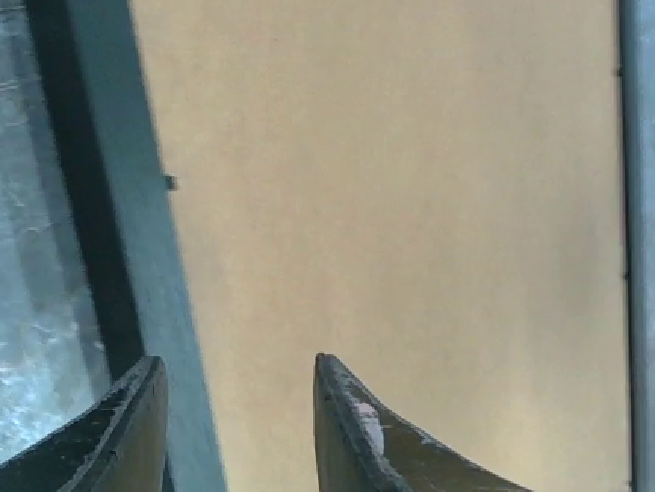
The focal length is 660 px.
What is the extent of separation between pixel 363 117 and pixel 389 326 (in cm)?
7.9

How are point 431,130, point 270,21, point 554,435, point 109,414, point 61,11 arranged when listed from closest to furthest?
point 109,414
point 61,11
point 270,21
point 431,130
point 554,435

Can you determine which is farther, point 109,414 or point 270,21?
point 270,21

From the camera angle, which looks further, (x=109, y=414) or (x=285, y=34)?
(x=285, y=34)

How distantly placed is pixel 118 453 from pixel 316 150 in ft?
0.510

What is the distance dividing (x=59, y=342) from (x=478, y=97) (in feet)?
0.669

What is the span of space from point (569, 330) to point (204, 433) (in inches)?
9.73

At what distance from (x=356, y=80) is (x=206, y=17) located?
65mm

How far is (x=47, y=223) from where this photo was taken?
0.581ft

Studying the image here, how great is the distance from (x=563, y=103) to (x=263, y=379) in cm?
22.9

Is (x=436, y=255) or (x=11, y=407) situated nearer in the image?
(x=11, y=407)

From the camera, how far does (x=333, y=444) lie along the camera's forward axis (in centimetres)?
10.7

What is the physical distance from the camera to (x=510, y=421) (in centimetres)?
32.9

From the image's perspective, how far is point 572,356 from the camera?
37.7cm

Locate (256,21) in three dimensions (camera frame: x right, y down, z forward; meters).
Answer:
(-0.023, -0.070, 0.208)

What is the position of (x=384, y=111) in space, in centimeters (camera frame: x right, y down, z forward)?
(2.0, -5.0, 25.1)

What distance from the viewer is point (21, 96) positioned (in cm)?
17.1

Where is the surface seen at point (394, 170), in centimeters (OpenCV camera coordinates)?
(2.4, -2.8, 25.6)

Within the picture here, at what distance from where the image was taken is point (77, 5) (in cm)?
16.1

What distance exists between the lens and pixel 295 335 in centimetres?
22.2

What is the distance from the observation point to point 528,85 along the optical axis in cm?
32.6

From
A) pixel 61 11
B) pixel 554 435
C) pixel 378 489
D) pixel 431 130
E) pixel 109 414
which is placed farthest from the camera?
pixel 554 435

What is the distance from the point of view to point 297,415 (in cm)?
22.3
